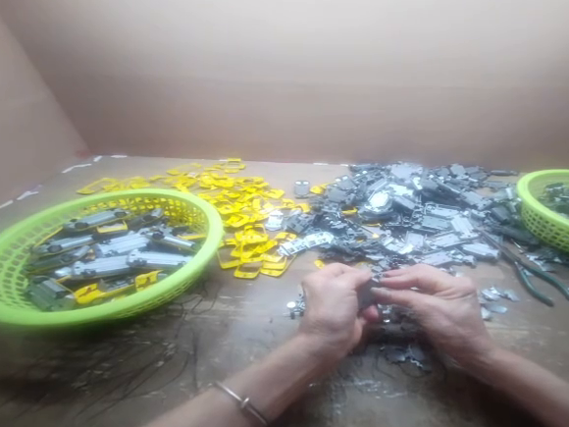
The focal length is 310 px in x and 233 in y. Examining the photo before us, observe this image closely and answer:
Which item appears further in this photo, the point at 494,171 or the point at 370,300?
the point at 494,171

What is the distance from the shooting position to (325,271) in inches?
11.32

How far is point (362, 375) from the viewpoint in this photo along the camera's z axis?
0.880ft

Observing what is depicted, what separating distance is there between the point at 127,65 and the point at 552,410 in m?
0.813

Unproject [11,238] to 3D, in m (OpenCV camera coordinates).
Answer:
(-0.281, 0.035, 0.370)

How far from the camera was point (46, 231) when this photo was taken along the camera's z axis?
398 mm

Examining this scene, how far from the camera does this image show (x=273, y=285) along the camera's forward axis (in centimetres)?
37.4

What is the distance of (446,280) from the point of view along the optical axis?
24.5 centimetres

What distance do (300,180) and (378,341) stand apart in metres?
0.394

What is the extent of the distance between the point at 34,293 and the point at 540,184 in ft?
2.237

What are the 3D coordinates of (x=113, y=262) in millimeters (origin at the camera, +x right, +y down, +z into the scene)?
(-171, 67, 345)

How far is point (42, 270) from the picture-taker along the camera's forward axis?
0.358 m

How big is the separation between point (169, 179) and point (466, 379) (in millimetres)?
588

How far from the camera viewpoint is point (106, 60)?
597 mm

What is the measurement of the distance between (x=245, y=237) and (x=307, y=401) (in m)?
0.258

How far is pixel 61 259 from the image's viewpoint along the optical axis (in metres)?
0.358

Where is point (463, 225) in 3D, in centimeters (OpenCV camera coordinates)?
(25.1, 2.3, 39.7)

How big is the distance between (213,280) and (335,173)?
36.4 centimetres

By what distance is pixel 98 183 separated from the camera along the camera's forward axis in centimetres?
61.6
